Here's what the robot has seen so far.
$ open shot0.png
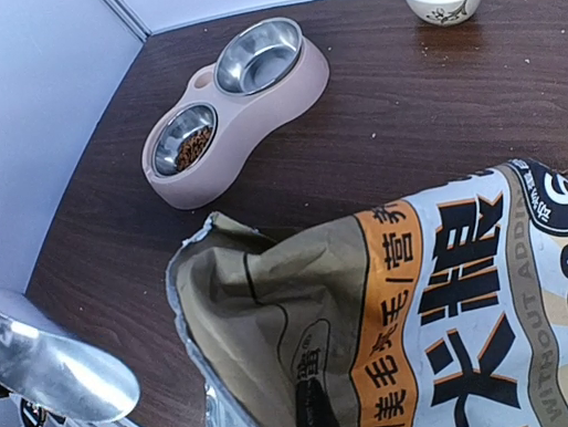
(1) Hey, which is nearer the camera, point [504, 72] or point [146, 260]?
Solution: point [504, 72]
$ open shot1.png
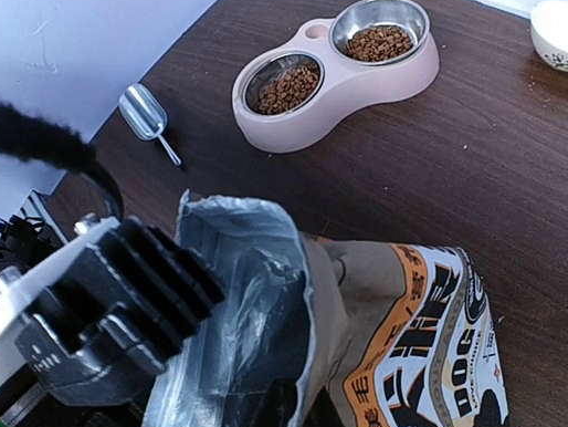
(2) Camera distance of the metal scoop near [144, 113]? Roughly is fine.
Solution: 21 in
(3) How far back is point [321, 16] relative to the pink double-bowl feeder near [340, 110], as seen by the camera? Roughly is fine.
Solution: 5 in
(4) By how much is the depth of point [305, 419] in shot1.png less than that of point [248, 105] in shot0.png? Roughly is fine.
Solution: 15 in
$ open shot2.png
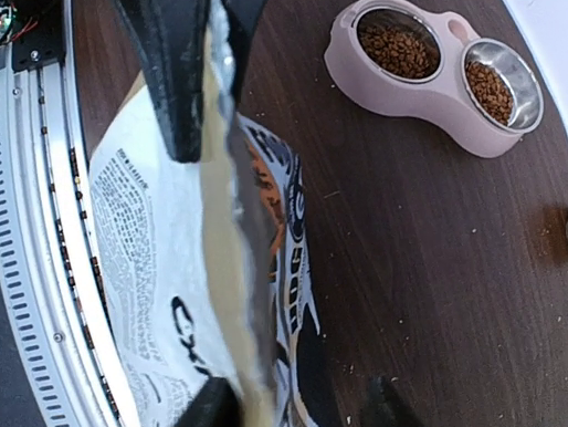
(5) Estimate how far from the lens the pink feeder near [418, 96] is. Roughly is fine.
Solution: 16 in
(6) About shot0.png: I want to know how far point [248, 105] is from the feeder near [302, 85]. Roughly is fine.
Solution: 3 in
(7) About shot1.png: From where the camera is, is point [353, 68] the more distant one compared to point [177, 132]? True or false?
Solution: false
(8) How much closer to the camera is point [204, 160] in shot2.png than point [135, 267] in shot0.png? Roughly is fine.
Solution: 16 in
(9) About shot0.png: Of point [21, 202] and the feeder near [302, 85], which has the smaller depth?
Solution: the feeder near [302, 85]
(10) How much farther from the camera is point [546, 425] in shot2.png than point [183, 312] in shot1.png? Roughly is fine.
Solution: 14 in
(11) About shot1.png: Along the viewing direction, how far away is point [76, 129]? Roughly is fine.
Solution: 26 in
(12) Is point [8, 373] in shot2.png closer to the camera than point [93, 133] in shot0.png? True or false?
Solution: true
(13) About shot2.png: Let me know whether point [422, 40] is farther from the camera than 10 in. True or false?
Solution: true
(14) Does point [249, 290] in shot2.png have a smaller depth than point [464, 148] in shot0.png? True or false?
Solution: true
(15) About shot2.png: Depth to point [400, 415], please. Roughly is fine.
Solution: 3 in
